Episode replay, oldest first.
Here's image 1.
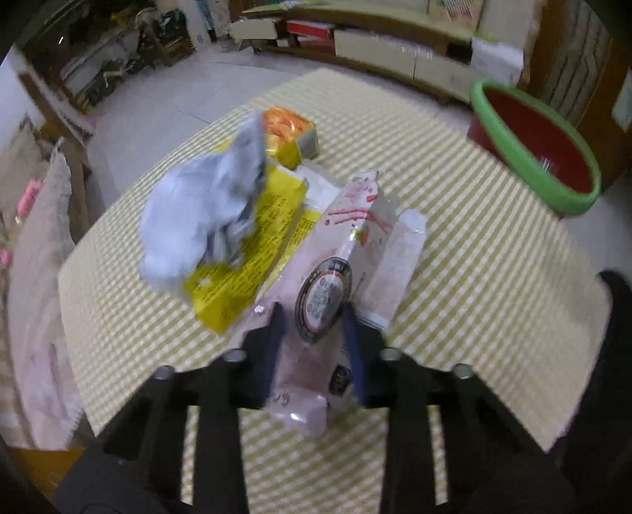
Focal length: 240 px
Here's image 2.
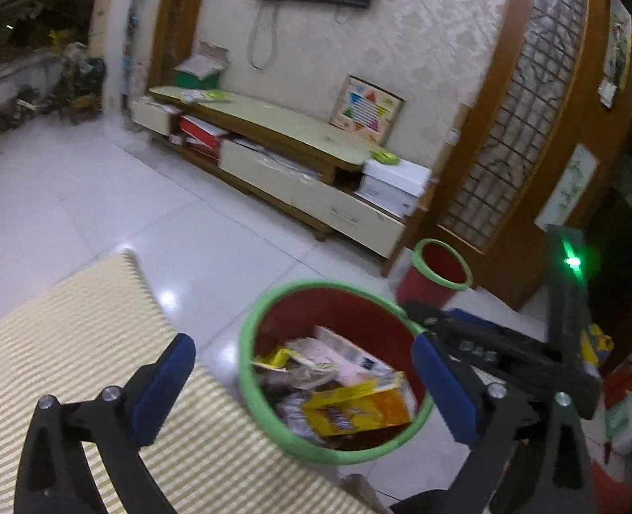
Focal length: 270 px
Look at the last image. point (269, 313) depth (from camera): 321 mm.
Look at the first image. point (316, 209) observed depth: 172 mm.
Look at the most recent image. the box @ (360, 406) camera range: 274 mm.
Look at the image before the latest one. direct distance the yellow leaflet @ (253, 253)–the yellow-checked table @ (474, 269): 167 mm.
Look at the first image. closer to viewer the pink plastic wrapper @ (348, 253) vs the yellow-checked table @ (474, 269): The pink plastic wrapper.
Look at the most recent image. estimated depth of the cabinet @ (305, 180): 1111 mm.
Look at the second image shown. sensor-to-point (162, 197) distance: 1169 mm.
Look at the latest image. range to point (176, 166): 1406 mm.
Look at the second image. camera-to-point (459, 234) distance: 1211 mm.
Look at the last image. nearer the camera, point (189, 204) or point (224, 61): Point (189, 204).
